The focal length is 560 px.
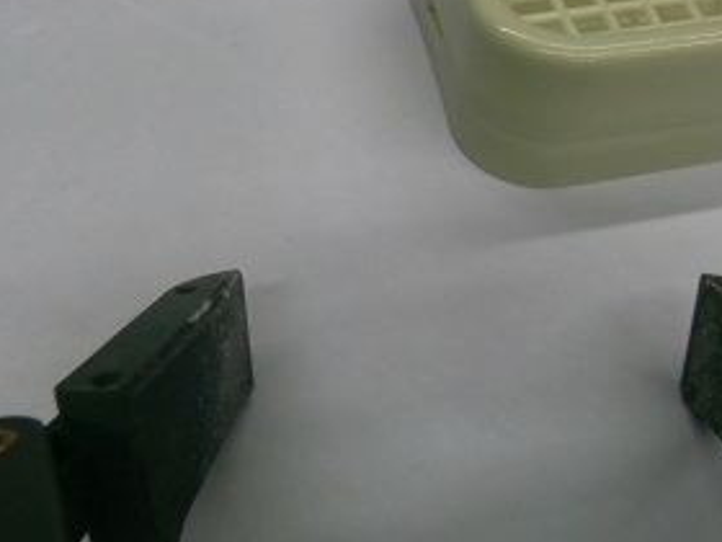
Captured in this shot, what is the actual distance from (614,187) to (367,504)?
0.08 metres

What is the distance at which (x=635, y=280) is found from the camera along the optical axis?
0.11m

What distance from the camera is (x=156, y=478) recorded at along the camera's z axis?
0.214ft

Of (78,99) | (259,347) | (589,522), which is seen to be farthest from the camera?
(78,99)

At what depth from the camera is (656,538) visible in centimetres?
8.5

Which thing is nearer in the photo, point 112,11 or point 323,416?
point 323,416

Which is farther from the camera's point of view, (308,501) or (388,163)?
(388,163)

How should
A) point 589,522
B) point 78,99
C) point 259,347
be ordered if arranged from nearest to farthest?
point 589,522, point 259,347, point 78,99

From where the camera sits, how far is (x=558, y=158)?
11.2cm

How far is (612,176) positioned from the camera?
117 mm

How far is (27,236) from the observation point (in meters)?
0.12

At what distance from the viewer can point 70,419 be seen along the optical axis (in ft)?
0.20

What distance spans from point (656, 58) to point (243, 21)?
0.344 ft

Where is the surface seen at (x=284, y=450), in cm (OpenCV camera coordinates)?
(-1.3, 3.1, 9.7)

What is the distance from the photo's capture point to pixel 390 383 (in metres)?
0.10

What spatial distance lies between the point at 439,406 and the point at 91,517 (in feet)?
0.18

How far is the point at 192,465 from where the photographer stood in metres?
0.07

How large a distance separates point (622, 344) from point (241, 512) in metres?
0.07

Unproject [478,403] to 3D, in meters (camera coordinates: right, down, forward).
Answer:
(0.021, 0.024, 0.098)

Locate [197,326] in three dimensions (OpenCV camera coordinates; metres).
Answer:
(-0.021, 0.007, 0.076)

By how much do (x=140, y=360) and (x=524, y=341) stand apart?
66 mm

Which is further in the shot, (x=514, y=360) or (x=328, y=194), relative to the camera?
(x=328, y=194)

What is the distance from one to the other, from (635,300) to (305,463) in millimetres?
69
